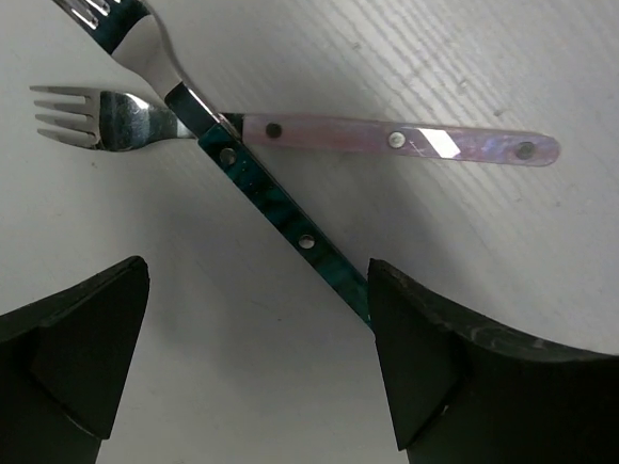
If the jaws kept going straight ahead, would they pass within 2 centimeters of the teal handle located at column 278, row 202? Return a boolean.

True

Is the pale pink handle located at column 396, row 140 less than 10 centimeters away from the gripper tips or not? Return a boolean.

True

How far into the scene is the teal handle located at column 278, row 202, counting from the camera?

16.9 centimeters

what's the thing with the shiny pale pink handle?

a fork

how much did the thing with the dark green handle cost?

can't tell from the photo

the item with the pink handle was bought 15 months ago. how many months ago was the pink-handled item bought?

it was bought 15 months ago.

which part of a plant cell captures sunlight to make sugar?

the chloroplast

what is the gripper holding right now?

nothing, its jaws are open

